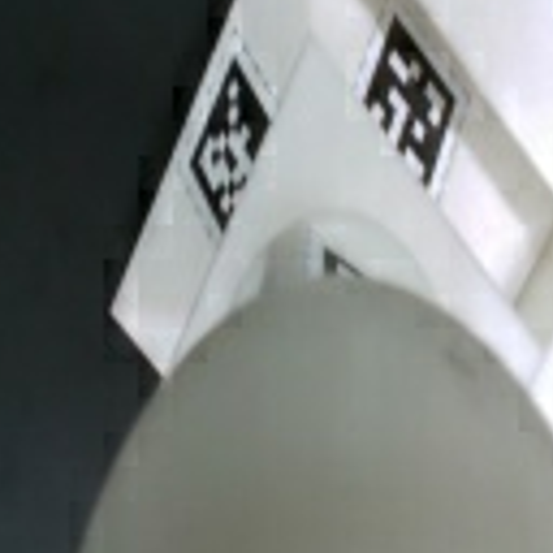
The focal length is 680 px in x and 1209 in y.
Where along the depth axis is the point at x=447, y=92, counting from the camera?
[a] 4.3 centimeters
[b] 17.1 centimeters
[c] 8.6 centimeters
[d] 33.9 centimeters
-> [b]
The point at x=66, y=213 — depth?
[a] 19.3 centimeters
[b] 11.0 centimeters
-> [a]
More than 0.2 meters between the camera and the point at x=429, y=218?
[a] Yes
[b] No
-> [b]
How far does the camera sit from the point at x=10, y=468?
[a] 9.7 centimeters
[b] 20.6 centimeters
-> [b]
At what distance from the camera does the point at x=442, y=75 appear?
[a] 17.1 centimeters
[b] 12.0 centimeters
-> [a]
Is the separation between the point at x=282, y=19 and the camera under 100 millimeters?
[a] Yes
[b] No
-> [b]
